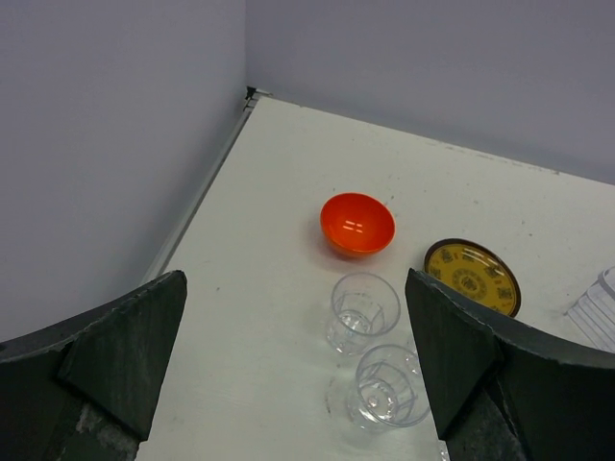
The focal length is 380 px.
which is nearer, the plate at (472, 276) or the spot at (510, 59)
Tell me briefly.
The plate at (472, 276), by the look of it.
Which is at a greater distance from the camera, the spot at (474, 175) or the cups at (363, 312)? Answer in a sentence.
That would be the spot at (474, 175).
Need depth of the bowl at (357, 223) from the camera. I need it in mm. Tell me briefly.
Approximately 587 millimetres.
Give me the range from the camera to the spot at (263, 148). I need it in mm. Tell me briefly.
Roughly 707 millimetres from the viewpoint.
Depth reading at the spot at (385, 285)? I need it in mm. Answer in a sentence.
It's roughly 559 millimetres from the lens.
